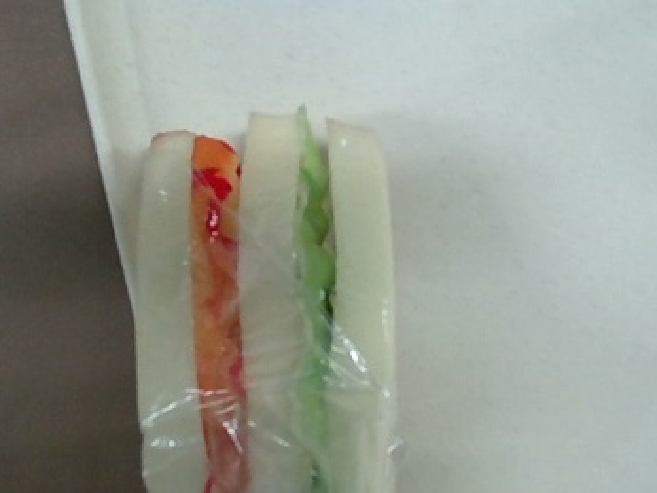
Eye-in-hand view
(1) Q: distance between the surface at <127, 266> and the surface at <301, 310>, in centimeters?
Solution: Around 8.7 cm.
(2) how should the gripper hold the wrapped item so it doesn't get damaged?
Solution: Grip it gently with light, even pressure, since it looks soft and could squash.
(3) Farther one, the surface at <101, 23> or the sandwich located at <269, 383>?
Solution: The surface at <101, 23> is farther.
(4) How far is it from the sandwich located at <269, 383> over to the surface at <101, 23>, in centimeters?
Solution: About 11.5 cm apart.
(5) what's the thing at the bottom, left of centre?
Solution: It looks like a sandwich in clear plastic wrap, with orange-red and green fillings.
(6) the depth at the surface at <114, 277>, in centimeters?
Solution: Maybe 20.3 cm.
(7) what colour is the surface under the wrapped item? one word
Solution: White
